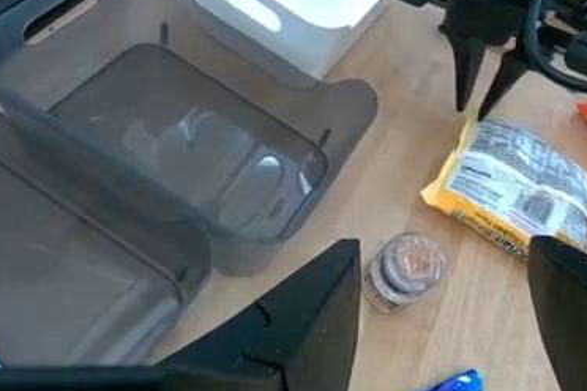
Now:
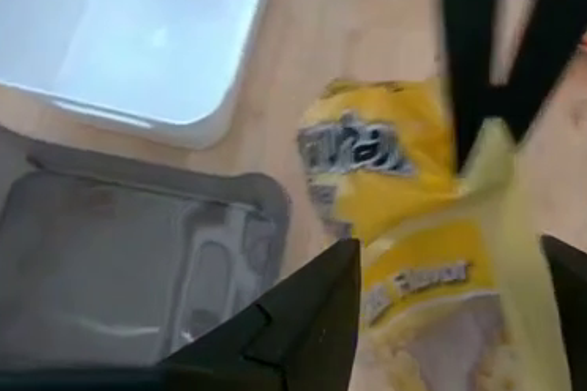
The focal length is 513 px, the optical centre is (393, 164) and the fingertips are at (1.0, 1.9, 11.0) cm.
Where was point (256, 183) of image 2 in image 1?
[350, 92]
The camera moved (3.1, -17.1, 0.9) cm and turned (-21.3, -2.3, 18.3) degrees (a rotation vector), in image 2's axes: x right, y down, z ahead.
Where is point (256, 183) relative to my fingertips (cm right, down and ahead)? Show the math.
Match in image 1: (350, 92)
Lens distortion: small
Without the rotation = (350, 92) rotated by (21.3, 2.3, -18.3) degrees = (310, -102)
Disparity in y = -102 - 183 = -285 px
Pixels from centre = -102 - 164 = -266 px
Depth = (focal length × move down - pixels from centre × move ahead) / disparity = (513 × (-17.1) - (-266) × 0.9) / (-285) = (-8772.3 - (-239.4)) / (-285) = -8532.9 / (-285) = 29.9 cm
Right of the camera = (x - centre x) × depth / focal length = (256 - 393) × 29.9 / 513 = -8.0 cm
Down from the camera = (y - centre y) × depth / focal length = (183 - 164) × 29.9 / 513 = 1.1 cm
From the fingertips = (right, down, depth) - fingertips = (-8.0, 1.1, 29.9) - (1.0, 1.9, 11.0) = (-9.0, -0.8, 18.9) cm
If I closed now, would that point be between the fingertips? no
